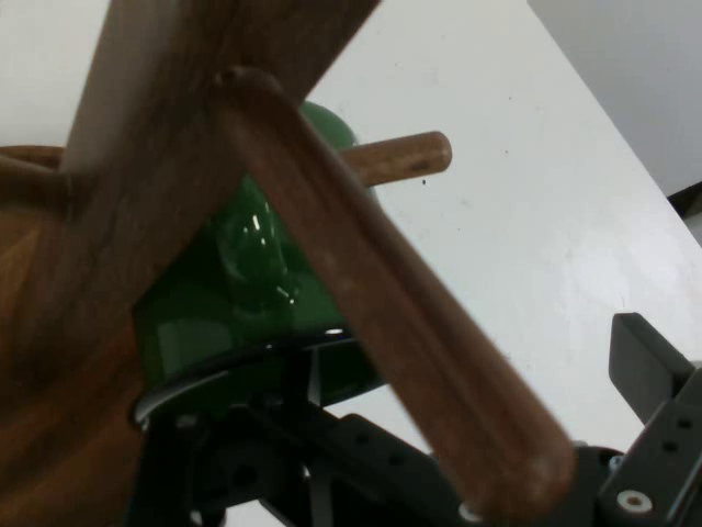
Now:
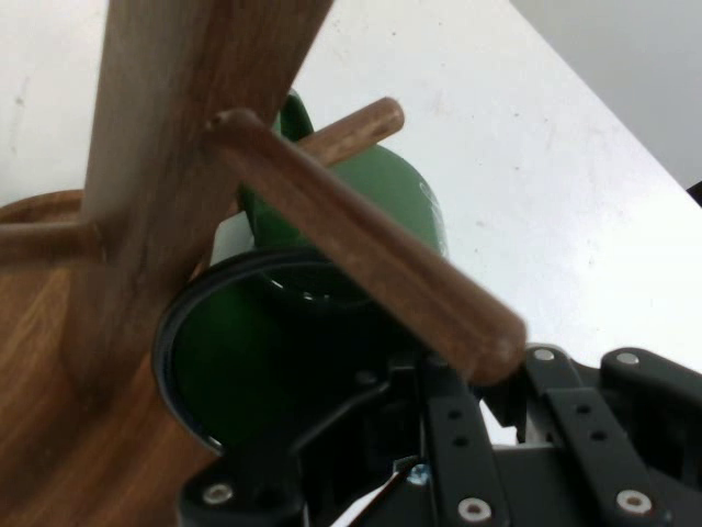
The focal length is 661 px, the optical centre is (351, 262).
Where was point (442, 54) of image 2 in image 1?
[448, 26]
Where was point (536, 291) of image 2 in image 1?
[514, 279]
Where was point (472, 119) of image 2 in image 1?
[470, 96]
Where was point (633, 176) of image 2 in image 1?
[620, 179]
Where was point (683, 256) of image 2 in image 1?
[659, 265]
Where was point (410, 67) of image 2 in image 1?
[415, 33]
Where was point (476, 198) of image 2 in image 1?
[465, 177]
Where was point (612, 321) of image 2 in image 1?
[584, 319]
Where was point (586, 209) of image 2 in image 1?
[571, 204]
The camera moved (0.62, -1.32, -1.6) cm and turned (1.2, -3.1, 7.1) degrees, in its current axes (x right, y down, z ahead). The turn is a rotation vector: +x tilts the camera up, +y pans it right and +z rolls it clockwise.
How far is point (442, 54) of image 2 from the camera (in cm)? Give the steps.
Match in image 1: (448, 26)
Lens distortion: small
Without the rotation = (448, 26) rotated by (-1.2, 3.1, -7.1) degrees = (455, 27)
Disparity in y = 27 - 54 = -27 px
Pixels from centre = 27 - 262 = -235 px
Depth = (focal length × move down - pixels from centre × move ahead) / disparity = (661 × (-1.32) - (-235) × (-1.6)) / (-27) = (-872.52 - 376) / (-27) = -1248.52 / (-27) = 46.2 cm
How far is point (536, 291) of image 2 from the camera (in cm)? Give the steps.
Match in image 1: (514, 279)
Lens distortion: small
Without the rotation = (514, 279) rotated by (-1.2, 3.1, -7.1) degrees = (554, 270)
Disparity in y = 270 - 291 = -21 px
Pixels from centre = 270 - 262 = 8 px
Depth = (focal length × move down - pixels from centre × move ahead) / disparity = (661 × (-1.32) - 8 × (-1.6)) / (-21) = (-872.52 - (-12.8)) / (-21) = -859.72 / (-21) = 40.9 cm
